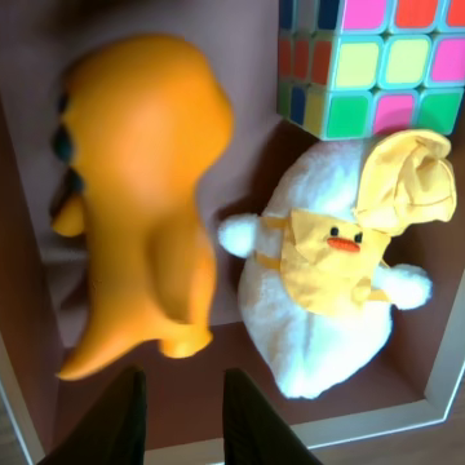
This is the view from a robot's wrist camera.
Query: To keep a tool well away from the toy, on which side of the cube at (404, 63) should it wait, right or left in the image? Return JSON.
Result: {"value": "right"}
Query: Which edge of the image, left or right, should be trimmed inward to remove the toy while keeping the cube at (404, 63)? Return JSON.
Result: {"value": "left"}
